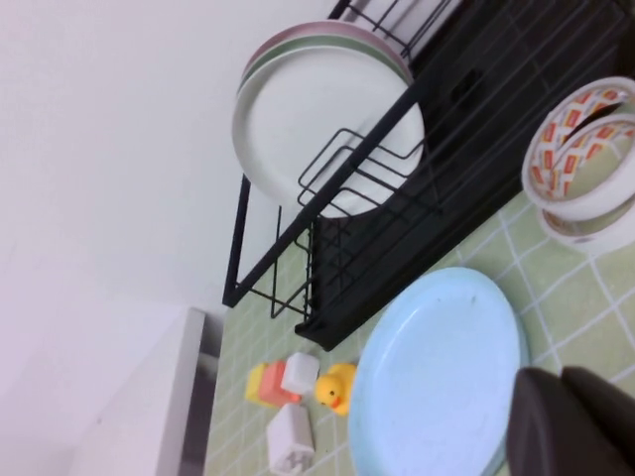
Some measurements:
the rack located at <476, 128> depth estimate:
53.6 centimeters
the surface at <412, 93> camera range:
42.5 centimeters
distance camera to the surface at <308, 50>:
55.0 centimeters
